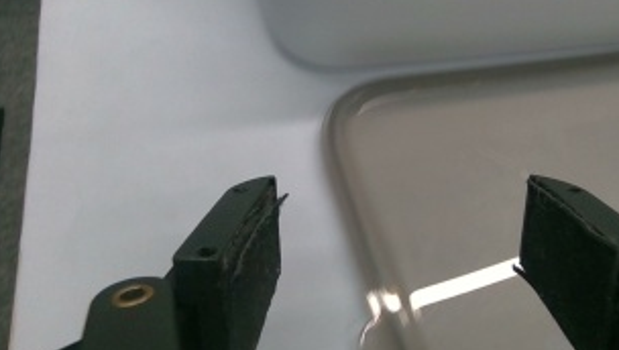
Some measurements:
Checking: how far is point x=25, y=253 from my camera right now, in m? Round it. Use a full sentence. From the viewpoint of this photo, point x=25, y=253 is 0.15 m away.
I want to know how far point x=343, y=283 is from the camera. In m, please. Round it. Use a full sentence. The distance from the camera to point x=343, y=283 is 0.14 m.
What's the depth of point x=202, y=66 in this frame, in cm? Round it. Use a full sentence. Point x=202, y=66 is at a depth of 20 cm.
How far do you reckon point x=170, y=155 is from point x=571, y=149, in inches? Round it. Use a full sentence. The distance separating point x=170, y=155 and point x=571, y=149 is roughly 7 in.
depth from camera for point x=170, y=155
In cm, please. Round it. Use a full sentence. Point x=170, y=155 has a depth from the camera of 17 cm.
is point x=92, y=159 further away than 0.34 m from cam No
